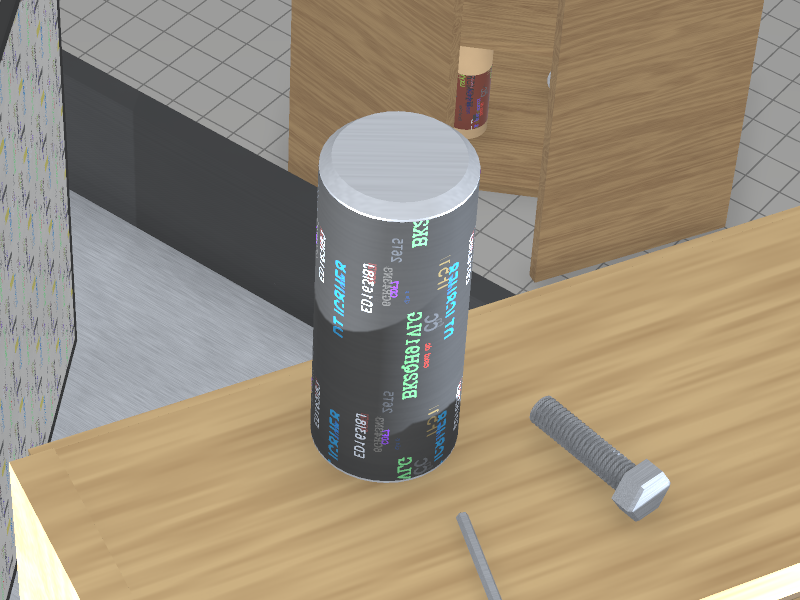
How wide is the can at x=392, y=294 from the gripper's point of view?
about 5.2 cm
i need the depth for the bolt at x=603, y=459
about 97.4 cm
